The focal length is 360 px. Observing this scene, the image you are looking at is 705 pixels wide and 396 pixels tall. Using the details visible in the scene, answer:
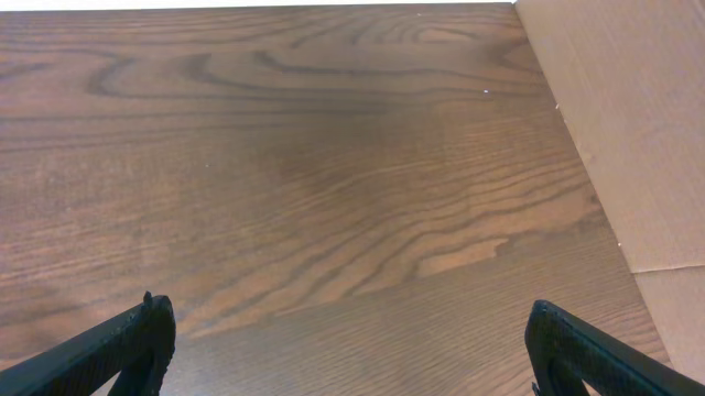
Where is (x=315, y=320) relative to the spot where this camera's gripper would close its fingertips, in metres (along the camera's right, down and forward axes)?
(-0.031, 0.082, 0.241)

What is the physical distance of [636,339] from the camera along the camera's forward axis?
0.417 meters

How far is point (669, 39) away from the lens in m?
0.376

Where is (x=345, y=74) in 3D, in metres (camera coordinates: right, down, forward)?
(-0.005, -0.146, 0.427)

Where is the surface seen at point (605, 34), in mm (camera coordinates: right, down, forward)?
(312, -197, 431)

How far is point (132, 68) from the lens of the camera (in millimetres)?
367

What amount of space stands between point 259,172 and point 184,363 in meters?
0.185

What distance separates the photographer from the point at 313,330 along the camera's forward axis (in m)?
0.332

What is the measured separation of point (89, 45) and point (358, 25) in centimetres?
30.0

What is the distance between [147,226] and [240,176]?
3.77 inches

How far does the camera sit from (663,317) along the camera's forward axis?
0.425 m

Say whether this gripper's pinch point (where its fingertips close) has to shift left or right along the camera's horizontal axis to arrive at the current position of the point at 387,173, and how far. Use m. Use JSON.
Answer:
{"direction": "right", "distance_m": 0.043}

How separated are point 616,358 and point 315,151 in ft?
1.126

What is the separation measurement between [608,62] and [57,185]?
611 millimetres

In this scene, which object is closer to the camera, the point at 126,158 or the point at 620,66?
the point at 126,158

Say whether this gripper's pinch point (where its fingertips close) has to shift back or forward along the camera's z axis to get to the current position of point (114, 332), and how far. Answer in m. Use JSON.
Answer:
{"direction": "back", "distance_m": 0.022}

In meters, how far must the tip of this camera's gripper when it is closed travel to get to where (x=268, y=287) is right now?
0.257

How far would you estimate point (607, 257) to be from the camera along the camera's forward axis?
1.455ft

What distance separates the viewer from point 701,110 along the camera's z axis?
36.1 centimetres

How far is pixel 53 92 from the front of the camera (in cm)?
34.1

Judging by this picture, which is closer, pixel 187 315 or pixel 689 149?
pixel 187 315

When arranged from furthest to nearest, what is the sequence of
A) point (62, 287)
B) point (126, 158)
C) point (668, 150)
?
point (668, 150)
point (126, 158)
point (62, 287)

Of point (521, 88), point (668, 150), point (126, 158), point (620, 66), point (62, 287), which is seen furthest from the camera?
point (521, 88)

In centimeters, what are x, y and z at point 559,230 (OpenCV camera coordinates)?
(25.9, 4.2, 43.8)

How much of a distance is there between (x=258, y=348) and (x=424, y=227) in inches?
8.14

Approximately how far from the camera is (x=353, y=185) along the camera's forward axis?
1.267 ft
